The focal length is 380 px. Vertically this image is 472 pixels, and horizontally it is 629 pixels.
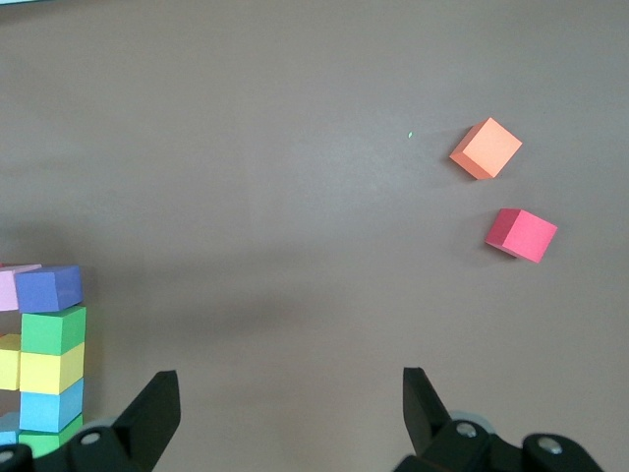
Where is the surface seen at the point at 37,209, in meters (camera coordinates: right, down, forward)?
(-0.450, -0.045, 0.607)

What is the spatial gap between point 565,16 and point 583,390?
1.966 feet

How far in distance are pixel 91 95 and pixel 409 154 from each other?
50.5 cm

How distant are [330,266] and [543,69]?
44.9 cm

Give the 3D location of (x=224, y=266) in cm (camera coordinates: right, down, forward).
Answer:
(-14.9, 4.7, 61.5)

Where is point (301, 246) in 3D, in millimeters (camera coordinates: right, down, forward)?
(-25, 14, 611)

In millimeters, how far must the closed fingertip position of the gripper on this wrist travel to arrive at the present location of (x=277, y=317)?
467

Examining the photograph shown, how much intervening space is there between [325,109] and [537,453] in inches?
21.94

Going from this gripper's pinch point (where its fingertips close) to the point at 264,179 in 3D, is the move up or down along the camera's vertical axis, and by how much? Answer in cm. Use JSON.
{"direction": "up", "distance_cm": 15.1}

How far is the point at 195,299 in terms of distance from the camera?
620 mm

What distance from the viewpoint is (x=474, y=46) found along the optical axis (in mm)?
577

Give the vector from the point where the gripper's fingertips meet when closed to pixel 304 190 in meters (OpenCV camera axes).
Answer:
(-0.009, -0.134, 0.438)

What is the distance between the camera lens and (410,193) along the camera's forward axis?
602mm

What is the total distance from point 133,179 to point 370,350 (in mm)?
472

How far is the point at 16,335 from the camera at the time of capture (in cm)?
62.0

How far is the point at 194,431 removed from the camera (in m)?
0.643

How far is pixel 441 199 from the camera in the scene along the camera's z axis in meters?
0.602

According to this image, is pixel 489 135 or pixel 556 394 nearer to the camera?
pixel 489 135

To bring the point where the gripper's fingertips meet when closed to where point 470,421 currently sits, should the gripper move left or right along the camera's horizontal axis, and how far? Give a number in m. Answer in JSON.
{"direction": "right", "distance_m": 0.055}

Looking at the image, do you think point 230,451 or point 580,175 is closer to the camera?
point 580,175

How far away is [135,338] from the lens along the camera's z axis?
627 mm

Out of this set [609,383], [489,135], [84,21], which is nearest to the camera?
[489,135]

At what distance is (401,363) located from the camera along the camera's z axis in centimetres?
62.9

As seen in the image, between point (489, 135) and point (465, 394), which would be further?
point (465, 394)

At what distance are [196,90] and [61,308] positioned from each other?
38.8 cm

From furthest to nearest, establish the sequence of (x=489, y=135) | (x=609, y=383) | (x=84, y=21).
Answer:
(x=609, y=383) → (x=84, y=21) → (x=489, y=135)

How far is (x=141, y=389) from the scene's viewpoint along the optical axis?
0.636 metres
